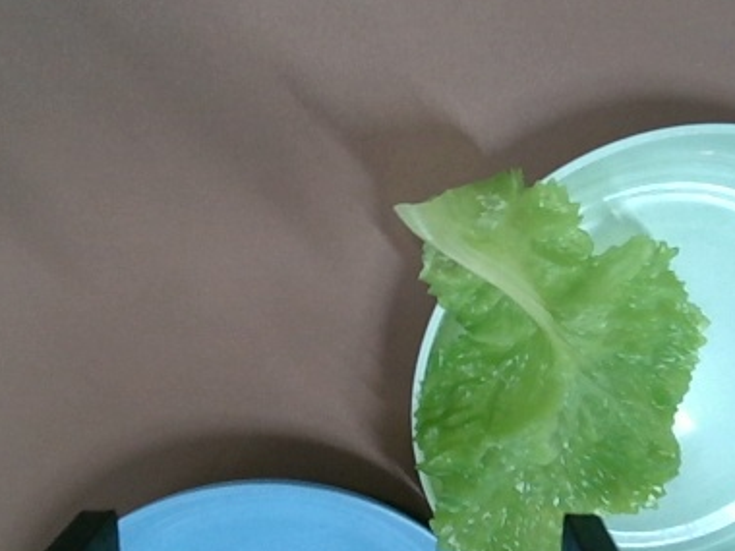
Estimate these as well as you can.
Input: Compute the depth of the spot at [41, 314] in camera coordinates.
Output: About 27.4 cm.
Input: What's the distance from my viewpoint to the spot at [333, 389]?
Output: Looks like 28.5 cm.
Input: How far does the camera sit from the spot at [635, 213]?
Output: About 26.7 cm.
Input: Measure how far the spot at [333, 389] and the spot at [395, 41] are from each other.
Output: The distance is about 12.9 cm.
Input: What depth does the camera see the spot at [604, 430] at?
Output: I'd say 25.8 cm.
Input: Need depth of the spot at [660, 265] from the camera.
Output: The camera is 26.0 cm from the spot at [660, 265].
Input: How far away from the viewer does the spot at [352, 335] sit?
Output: Close to 28.1 cm.
